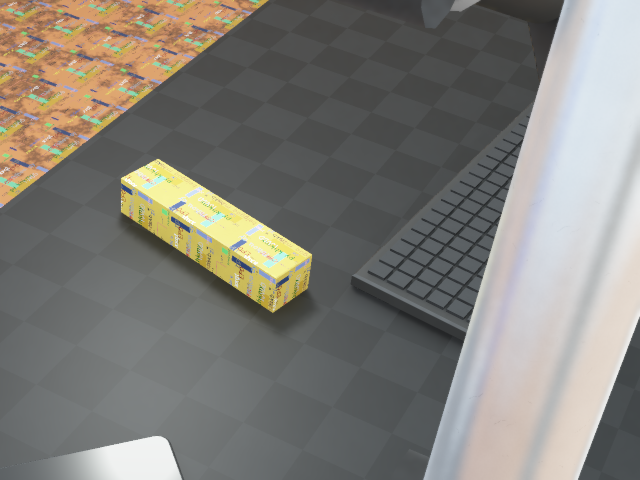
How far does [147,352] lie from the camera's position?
896mm

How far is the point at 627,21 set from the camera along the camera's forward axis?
43.0 centimetres

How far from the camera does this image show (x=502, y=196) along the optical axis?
108.2 centimetres

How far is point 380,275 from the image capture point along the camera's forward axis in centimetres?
97.3

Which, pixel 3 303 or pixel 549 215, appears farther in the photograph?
pixel 3 303

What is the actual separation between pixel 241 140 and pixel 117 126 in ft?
0.40

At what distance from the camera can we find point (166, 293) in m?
0.95

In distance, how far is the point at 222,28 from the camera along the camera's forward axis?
324.3 centimetres

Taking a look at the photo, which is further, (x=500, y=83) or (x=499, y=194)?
(x=500, y=83)

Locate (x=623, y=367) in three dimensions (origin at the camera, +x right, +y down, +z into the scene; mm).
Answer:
(247, 104, 942)

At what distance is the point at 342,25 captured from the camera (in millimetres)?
1344

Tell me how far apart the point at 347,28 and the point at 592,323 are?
2.953ft

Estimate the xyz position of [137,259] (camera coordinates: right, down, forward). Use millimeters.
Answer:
(-155, 17, 980)

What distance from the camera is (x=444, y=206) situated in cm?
105.9

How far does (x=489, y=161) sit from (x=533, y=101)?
14.1 centimetres

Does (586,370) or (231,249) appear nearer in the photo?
(586,370)

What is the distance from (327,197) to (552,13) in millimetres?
480
